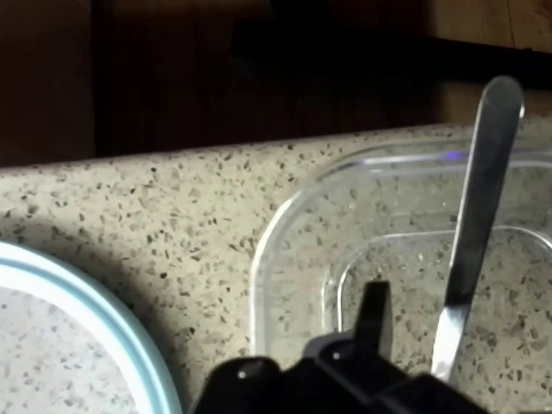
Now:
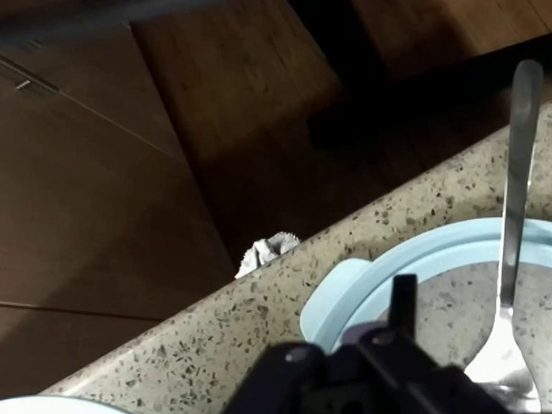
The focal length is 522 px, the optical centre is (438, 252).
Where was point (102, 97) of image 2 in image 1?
out of view
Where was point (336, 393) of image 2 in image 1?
on the gripper
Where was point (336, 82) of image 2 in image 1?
out of view
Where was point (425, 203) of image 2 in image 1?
[9, 205]
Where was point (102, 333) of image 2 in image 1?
out of view
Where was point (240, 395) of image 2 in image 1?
on the gripper
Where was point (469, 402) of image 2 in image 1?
on the gripper
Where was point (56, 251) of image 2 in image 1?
out of view
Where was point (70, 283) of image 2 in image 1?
out of view
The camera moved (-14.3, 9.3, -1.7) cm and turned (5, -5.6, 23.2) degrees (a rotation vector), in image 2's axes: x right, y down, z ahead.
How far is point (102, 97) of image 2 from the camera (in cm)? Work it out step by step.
Match in image 1: out of view, so can't triangulate
Estimated depth ≈ 91.9 cm
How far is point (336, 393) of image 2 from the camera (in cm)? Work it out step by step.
Match in image 1: it moves with the camera, so can't triangulate
Estimated depth ≈ 11.2 cm
